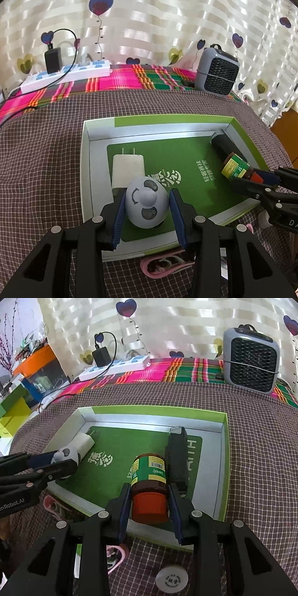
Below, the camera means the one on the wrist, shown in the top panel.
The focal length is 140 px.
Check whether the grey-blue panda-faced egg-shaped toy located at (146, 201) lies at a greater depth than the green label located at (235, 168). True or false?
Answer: False.
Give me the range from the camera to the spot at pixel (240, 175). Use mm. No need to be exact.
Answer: 133 millimetres.
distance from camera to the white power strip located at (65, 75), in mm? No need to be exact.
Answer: 267 millimetres.
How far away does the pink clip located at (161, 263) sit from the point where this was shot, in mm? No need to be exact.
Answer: 93 millimetres.
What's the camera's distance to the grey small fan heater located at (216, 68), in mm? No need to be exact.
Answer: 267 millimetres.
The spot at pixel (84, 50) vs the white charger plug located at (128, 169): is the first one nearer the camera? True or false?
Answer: False.
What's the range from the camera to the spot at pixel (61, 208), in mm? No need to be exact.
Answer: 114 millimetres.
